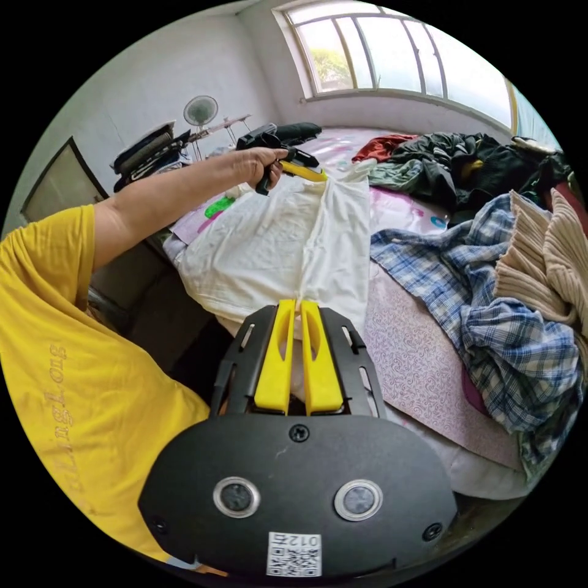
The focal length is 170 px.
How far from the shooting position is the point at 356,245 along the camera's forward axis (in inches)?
11.48

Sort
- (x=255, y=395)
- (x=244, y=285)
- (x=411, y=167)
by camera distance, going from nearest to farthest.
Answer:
(x=255, y=395) < (x=244, y=285) < (x=411, y=167)

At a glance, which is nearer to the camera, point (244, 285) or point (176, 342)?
point (244, 285)

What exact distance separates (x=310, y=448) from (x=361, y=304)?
0.695 feet

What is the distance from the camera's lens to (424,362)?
0.580ft

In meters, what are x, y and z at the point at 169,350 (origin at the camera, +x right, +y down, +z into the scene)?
(-1.076, 0.435, 1.199)

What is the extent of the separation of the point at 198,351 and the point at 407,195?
77.8cm

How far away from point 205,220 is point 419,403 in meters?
0.705

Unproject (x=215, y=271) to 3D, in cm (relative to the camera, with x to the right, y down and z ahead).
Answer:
(-16.7, -5.9, 33.0)

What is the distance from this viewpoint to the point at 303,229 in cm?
35.7

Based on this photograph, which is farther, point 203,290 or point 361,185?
point 361,185

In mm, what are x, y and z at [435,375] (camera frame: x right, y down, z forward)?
(177, 96, 161)

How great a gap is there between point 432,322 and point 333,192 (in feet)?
1.268

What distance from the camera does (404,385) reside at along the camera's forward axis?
0.171m

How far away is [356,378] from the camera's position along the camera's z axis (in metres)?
0.067

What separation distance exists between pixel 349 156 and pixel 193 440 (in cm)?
97.7

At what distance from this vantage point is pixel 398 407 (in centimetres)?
15.8

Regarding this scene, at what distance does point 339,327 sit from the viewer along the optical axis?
9.3cm

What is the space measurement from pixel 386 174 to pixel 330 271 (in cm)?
47.5

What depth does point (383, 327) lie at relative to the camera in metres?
0.215

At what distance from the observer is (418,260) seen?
0.262m

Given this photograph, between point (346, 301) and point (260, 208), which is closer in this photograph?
point (346, 301)

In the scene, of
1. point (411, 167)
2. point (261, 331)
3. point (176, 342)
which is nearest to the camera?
point (261, 331)
